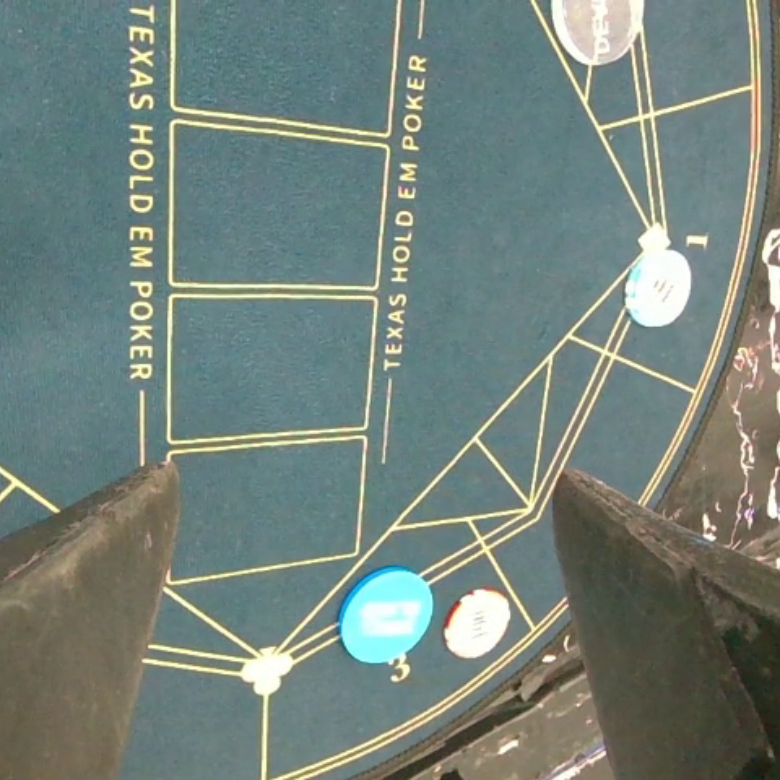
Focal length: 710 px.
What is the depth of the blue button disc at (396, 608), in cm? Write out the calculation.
Real size ~ 5.0 cm
Edges: (341, 636), (431, 591)
Size in the image = sqrt((431 - 341)**2 + (636 - 591)**2) = 101 px
Depth = focal length * real size / size in the image = 710 * 5.0 / 101 = 35.1 cm
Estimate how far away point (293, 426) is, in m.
0.30
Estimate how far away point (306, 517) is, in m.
0.32
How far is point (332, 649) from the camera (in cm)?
34.4
